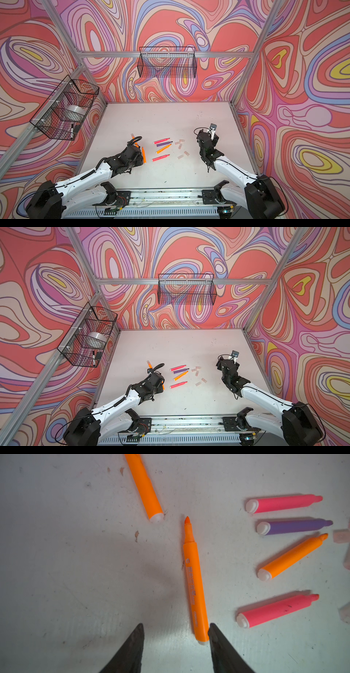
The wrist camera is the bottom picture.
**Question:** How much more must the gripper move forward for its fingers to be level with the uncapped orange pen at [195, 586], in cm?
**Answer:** 3.8

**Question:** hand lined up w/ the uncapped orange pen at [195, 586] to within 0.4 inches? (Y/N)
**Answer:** N

